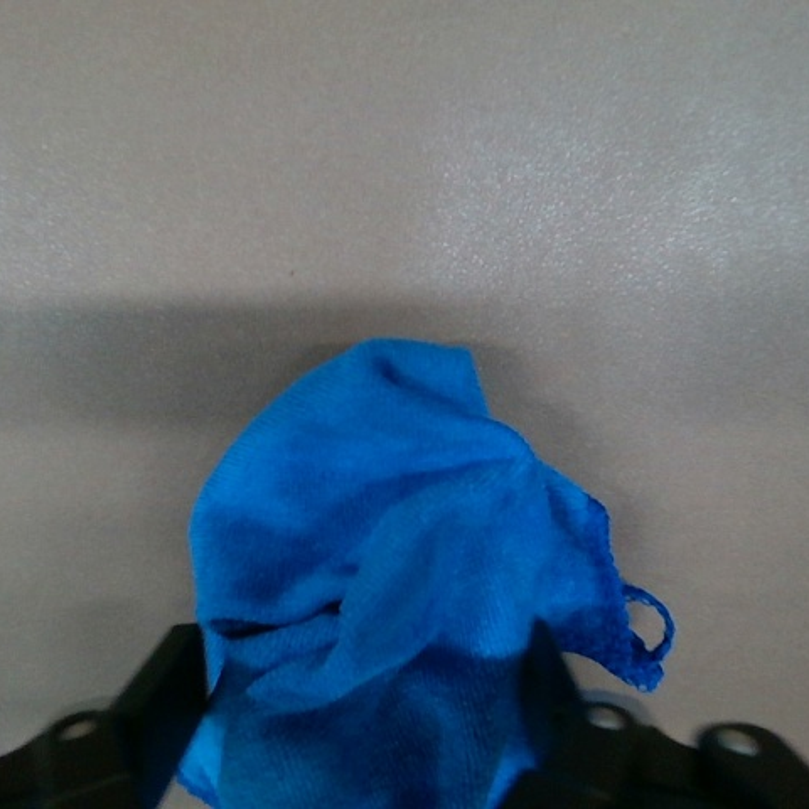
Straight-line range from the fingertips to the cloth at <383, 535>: 0.047 m.
